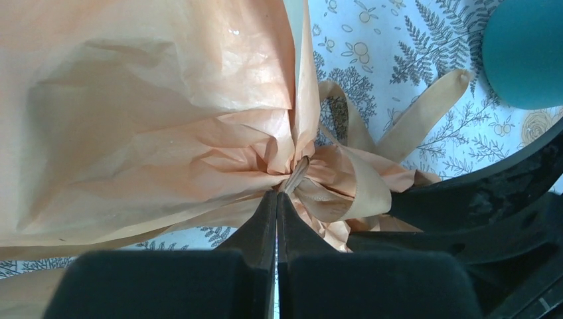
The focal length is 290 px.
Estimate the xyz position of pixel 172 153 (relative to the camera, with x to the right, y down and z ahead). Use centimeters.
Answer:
(-6.1, -0.5, 15.7)

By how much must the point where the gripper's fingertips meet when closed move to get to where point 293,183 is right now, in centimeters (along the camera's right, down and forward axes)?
(0.8, -0.7, 0.4)

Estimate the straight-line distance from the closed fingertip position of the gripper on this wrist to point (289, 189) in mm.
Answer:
8

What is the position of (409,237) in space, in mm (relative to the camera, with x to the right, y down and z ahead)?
(67, 40, 151)

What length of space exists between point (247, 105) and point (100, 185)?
0.294 ft

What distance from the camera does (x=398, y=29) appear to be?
220 millimetres

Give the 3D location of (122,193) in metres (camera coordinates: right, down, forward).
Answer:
(-0.085, 0.016, 0.150)

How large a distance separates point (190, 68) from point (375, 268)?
0.487 ft

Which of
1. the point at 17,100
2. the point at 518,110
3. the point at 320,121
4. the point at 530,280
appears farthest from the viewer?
the point at 518,110

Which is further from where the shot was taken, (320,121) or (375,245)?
(320,121)

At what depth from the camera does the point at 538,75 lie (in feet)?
0.675

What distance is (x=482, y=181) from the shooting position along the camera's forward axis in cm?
15.9

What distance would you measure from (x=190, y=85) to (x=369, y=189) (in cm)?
11.2

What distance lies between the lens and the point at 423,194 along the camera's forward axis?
0.188 m

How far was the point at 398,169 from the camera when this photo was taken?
0.208 m

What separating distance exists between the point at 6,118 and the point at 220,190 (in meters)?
0.105

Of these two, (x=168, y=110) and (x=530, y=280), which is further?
(x=168, y=110)

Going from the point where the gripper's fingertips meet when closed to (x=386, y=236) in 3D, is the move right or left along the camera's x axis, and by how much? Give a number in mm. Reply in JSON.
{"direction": "right", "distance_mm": 62}

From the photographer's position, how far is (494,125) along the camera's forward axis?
9.83 inches

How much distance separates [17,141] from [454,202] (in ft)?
0.788

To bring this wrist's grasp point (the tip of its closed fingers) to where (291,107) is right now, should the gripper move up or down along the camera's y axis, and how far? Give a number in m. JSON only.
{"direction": "up", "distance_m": 0.048}

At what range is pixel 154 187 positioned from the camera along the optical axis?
0.498 feet

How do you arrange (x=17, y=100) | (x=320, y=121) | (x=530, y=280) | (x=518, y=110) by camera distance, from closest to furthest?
(x=530, y=280) → (x=17, y=100) → (x=320, y=121) → (x=518, y=110)

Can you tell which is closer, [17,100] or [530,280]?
[530,280]

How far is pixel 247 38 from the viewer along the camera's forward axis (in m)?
0.154

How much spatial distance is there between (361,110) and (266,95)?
0.091 meters

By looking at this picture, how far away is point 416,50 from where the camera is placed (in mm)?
225
